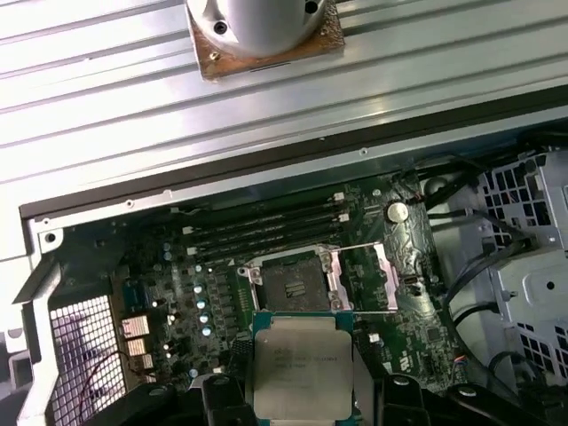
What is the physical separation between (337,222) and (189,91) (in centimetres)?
21.4

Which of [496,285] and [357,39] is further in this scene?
[357,39]

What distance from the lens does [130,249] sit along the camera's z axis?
0.35 meters

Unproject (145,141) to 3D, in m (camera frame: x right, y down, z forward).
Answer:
(-0.149, -0.082, 0.381)

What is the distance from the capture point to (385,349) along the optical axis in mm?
338

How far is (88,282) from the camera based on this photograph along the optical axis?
265mm

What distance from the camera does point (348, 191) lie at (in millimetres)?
349

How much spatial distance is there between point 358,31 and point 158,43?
0.22 meters

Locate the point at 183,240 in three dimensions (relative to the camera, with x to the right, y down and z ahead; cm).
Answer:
(-9.7, 2.3, 34.7)

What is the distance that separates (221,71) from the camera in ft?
1.22

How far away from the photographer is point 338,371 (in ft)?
0.49

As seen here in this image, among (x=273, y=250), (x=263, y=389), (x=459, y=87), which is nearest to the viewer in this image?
(x=263, y=389)

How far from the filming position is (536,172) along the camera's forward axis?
0.27 meters

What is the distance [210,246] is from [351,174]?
15.0cm

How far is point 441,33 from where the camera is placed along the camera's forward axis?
38.1 cm

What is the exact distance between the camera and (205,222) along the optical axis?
348mm

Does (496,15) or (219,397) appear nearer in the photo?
(219,397)

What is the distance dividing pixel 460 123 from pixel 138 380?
1.074 feet

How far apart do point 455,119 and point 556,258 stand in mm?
151

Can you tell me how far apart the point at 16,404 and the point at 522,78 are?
1.977 feet

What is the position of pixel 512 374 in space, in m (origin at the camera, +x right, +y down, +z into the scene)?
(0.231, 0.158, 0.349)

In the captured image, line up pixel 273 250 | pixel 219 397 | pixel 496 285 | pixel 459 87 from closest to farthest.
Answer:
pixel 219 397 → pixel 496 285 → pixel 273 250 → pixel 459 87

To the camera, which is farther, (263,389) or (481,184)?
(481,184)
